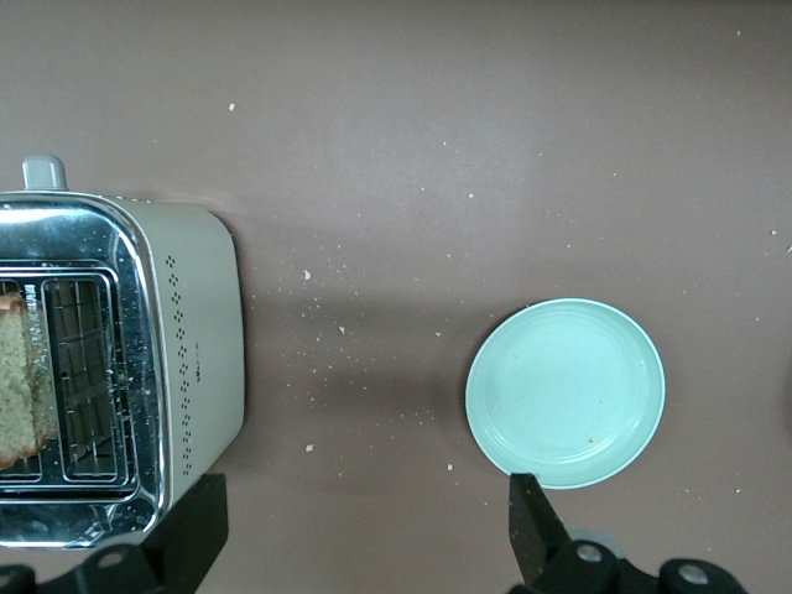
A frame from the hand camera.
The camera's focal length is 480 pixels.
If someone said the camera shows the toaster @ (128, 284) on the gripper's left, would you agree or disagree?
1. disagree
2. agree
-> 2
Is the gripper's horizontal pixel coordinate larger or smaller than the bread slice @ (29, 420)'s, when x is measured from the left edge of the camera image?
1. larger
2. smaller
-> 1
